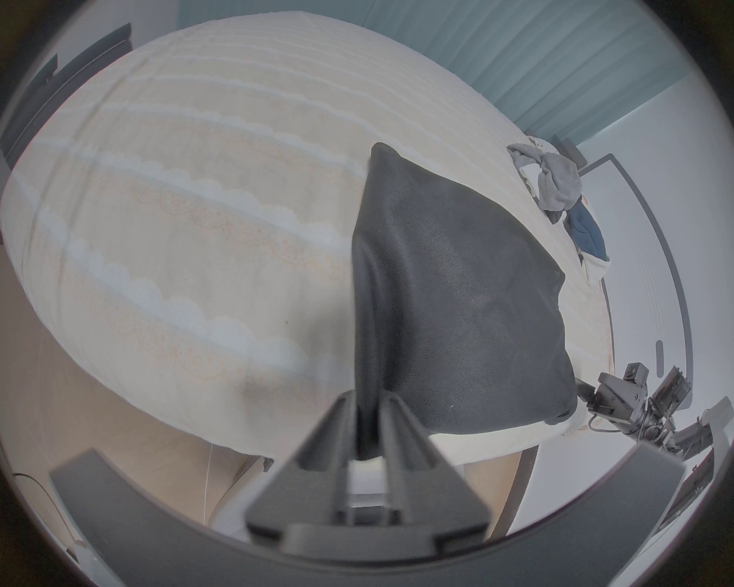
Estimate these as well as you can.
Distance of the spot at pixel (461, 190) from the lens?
18.6 centimeters
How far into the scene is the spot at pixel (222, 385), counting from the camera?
8.3 centimeters
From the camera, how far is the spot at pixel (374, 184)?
14.2 centimeters
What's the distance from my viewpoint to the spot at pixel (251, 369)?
8.9 centimeters
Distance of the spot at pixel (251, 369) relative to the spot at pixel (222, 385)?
1.9 centimeters
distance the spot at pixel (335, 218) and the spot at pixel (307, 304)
6.4 centimeters
